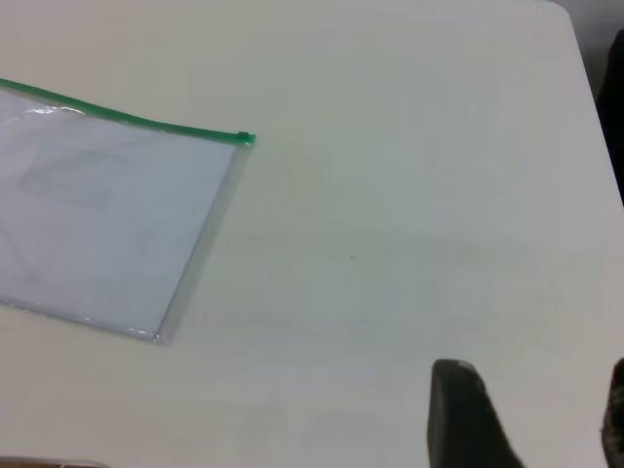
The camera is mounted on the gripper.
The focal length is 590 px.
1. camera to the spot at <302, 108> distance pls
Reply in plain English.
Somewhere near 63.3 centimetres.
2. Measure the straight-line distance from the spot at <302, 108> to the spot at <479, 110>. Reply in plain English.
18.7 centimetres
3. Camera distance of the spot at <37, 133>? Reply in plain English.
Roughly 61.0 centimetres from the viewpoint.
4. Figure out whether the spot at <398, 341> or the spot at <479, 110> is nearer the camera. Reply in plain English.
The spot at <398, 341> sits closer.
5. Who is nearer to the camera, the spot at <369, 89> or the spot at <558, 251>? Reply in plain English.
Looks like the spot at <558, 251>.
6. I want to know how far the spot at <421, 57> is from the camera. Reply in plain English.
The depth is 67.5 centimetres.
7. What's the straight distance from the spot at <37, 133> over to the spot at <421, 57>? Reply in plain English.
Close to 42.1 centimetres.
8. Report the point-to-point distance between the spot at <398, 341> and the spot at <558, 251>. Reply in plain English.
That's roughly 17.6 centimetres.
